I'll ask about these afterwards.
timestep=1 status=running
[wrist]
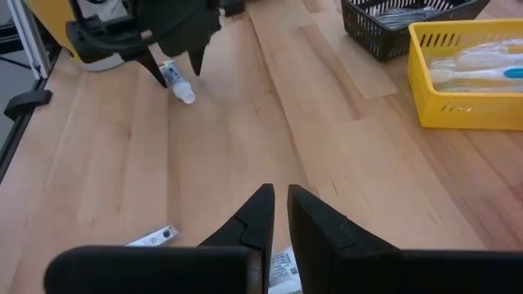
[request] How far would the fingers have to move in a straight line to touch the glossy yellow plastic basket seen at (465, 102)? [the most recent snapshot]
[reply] 21.1 cm.
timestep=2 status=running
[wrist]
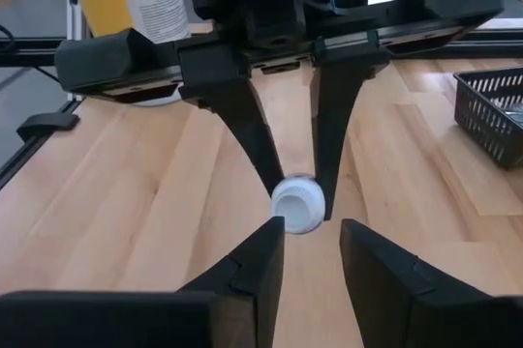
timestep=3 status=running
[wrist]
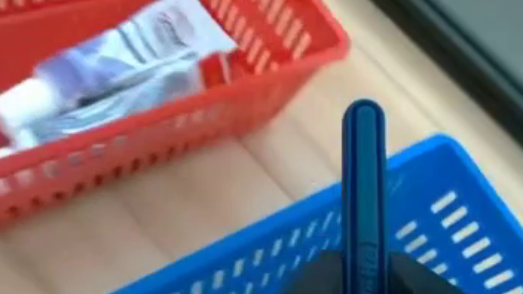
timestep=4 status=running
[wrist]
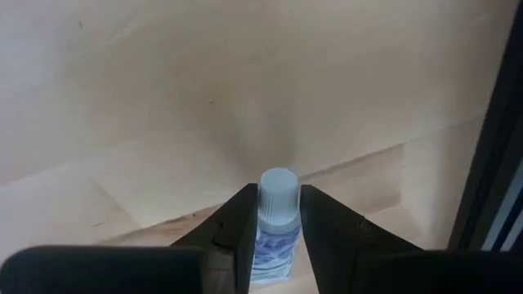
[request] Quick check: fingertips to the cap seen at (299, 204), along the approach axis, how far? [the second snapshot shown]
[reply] 2.0 cm.
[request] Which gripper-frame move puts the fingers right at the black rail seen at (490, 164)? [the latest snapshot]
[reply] 11.0 cm to the right, 0.0 cm up and 3.0 cm forward.
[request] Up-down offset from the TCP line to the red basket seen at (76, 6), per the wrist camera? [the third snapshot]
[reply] 5.6 cm up.
